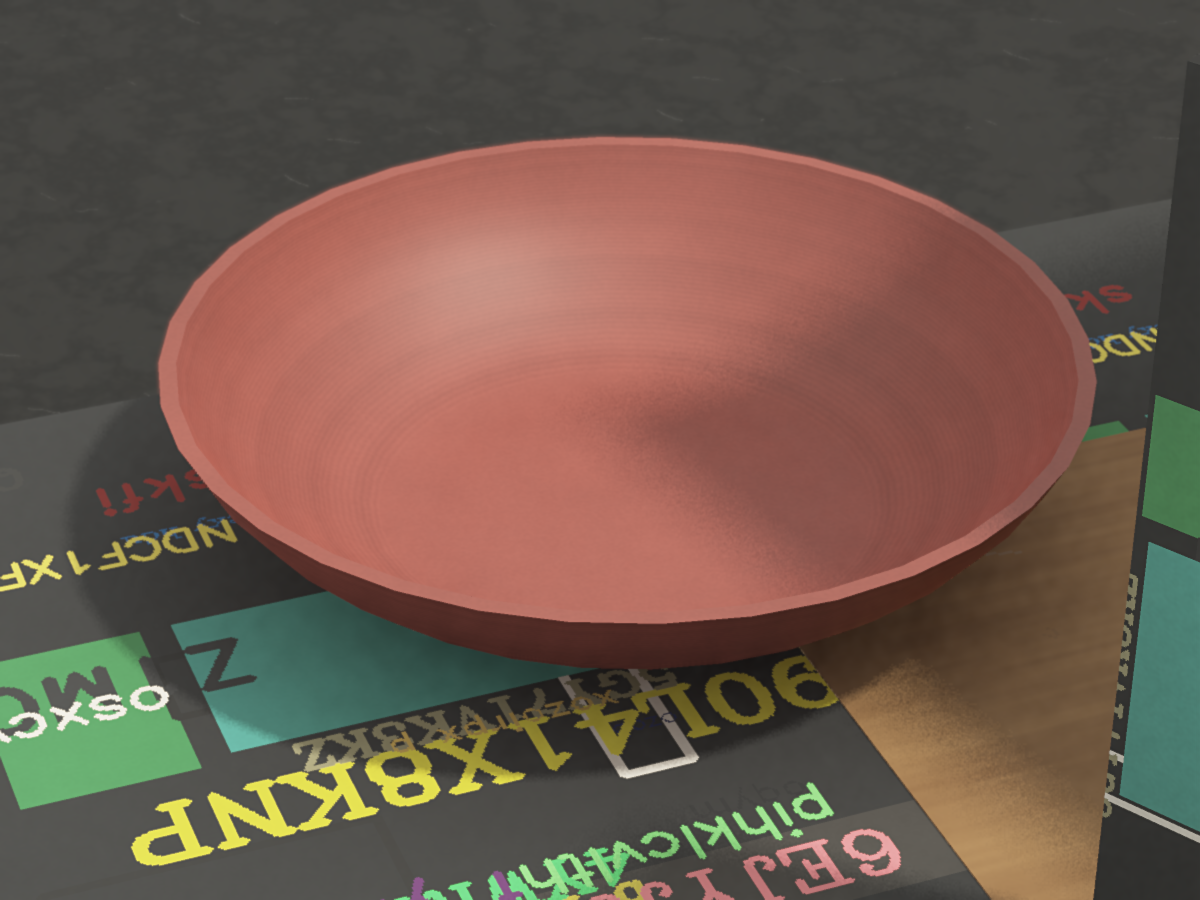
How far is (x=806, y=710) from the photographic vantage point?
0.528 m

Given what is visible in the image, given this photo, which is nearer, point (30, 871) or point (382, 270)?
point (30, 871)

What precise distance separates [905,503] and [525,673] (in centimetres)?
7.7

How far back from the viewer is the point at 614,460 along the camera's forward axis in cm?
58.3

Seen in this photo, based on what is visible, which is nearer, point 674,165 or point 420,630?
point 420,630

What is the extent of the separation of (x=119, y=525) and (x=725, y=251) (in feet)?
0.418

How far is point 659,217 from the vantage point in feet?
2.034

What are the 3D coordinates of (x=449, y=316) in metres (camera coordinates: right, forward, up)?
(-0.028, 0.608, 0.025)

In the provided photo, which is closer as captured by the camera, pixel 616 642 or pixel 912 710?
pixel 616 642

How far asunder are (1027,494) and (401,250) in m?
0.145

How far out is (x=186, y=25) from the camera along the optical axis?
2.733 metres

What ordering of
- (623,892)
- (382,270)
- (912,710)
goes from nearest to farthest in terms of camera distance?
(623,892) → (912,710) → (382,270)

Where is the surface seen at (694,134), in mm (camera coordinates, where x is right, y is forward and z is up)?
(74, 2570, 248)

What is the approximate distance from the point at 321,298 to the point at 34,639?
0.090m

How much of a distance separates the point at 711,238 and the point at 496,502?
0.258 ft

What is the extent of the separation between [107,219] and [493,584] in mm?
1941

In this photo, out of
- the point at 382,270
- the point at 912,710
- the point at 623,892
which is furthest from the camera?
the point at 382,270

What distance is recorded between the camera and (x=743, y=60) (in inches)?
105.56

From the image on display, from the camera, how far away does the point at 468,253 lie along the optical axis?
614mm

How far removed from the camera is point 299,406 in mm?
579

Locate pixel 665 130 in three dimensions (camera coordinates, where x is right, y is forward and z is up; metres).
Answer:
(0.052, 2.575, 0.252)

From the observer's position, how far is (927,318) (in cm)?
59.5

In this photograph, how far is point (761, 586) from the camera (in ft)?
1.804
